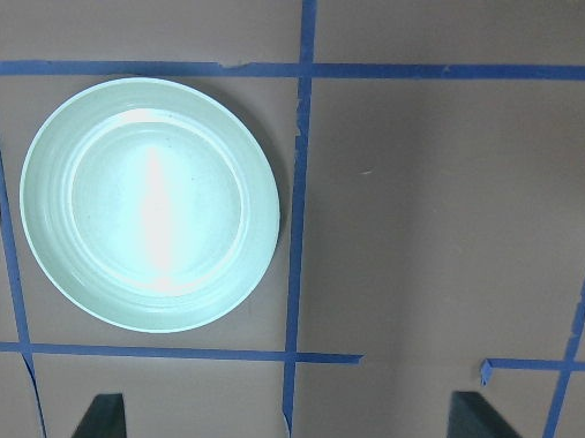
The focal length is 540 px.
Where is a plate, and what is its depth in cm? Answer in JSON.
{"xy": [149, 198], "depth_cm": 42.1}
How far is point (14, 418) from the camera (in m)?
0.52
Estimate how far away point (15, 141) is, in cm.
41.8
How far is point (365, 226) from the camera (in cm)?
42.8
